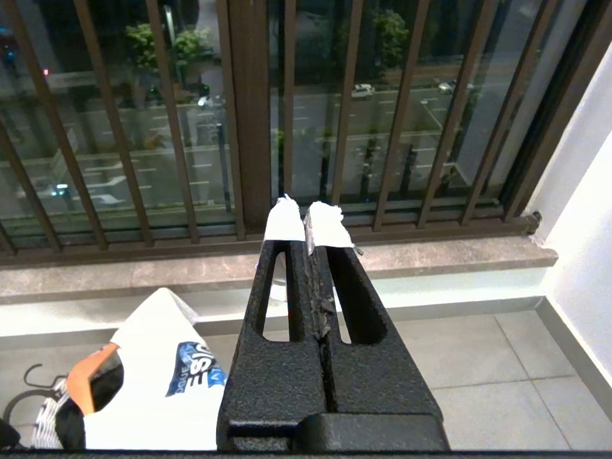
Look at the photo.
Prompt: Range to point [90, 199] (metres)?
Response: 0.985 m

Prompt: Range to point [568, 141] (metres)?
Response: 1.055 m

Prompt: Range to point [203, 309] (metres)?
Response: 1.203 m

Prompt: Range to point [420, 180] (metres)?
Response: 1.116 m

